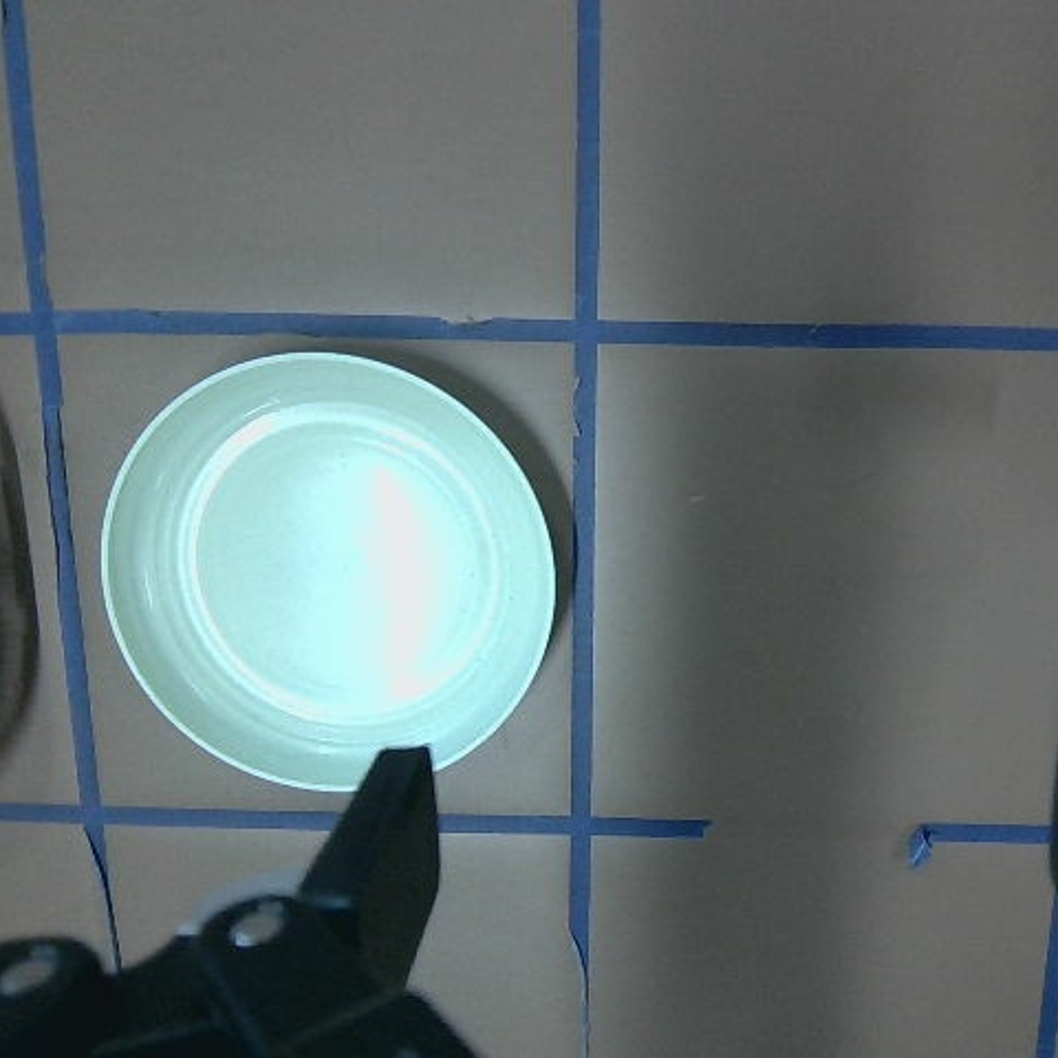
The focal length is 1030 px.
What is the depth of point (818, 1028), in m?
0.524
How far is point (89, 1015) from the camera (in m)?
0.093
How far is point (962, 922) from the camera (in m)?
0.511
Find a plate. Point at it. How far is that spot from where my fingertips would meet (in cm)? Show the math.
Where the fingertips would meet: pixel (742, 775), depth: about 15.9 cm
Plate: pixel (329, 578), depth: about 47.0 cm
Forward = object depth - fingertip depth = 47.0 - 15.9 = 31.1 cm
Right of the fingertips: about -16.6 cm
Down from the fingertips: about -1.4 cm
Straight-line distance = sqrt(forward^2 + right^2 + down^2) = sqrt(31.1^2 + (-16.6)^2 + (-1.4)^2) = 35.3 cm
